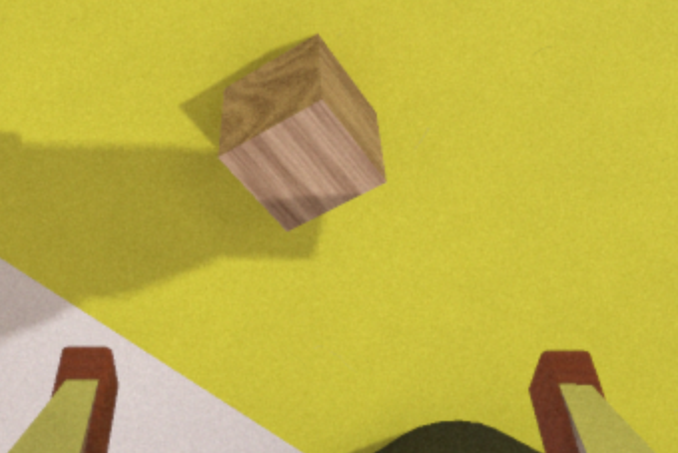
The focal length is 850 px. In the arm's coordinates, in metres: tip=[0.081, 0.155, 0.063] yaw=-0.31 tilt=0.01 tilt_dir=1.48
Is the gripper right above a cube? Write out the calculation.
Cube: at (302, 134)
Where the gripper would land: (315, 170)
Gap right in the image ≈ -0.003 m
Gap up in the image ≈ 0.010 m
Image right, in the arm's axes = (cos(yaw), sin(yaw)) = (cos(-0.31), sin(-0.31)) = (0.952, -0.305)
Image up, in the arm's axes = (-sin(yaw), cos(yaw)) = (0.305, 0.952)
Move = gap right * image right + gap up * image up = -0.003 * (0.952, -0.305) + 0.010 * (0.305, 0.952) = (0.000, 0.010) m
Goal = tip + move = (0.081, 0.155) + (0.000, 0.010) = (0.081, 0.165) m
Length of the move = sqrt(0.000^2 + 0.010^2) = 0.010 m
Lined up (within 0.02 m)? 0.010 < 0.02, so yes
